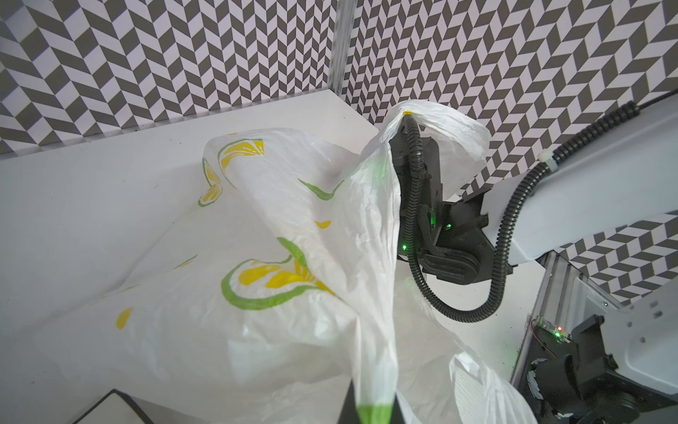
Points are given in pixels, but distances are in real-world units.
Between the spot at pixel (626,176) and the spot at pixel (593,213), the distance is three centimetres.
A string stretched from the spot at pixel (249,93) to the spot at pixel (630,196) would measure sixty-four centimetres.
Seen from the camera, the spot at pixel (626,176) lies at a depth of fourteen centimetres.
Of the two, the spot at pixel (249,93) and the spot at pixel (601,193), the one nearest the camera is the spot at pixel (601,193).
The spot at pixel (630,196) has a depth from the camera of fourteen centimetres.
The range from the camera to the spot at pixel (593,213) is sixteen centimetres.
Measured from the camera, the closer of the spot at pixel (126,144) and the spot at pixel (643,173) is the spot at pixel (643,173).
